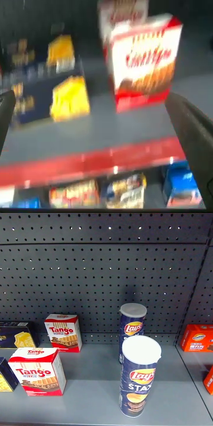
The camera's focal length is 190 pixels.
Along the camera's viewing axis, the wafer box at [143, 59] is 31 cm out.
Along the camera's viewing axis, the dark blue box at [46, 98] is 33 cm out.
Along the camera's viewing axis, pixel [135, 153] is 32 cm out.
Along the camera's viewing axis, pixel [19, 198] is 60 cm out.
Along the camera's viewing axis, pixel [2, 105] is 9 cm out.
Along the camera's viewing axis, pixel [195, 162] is 10 cm out.
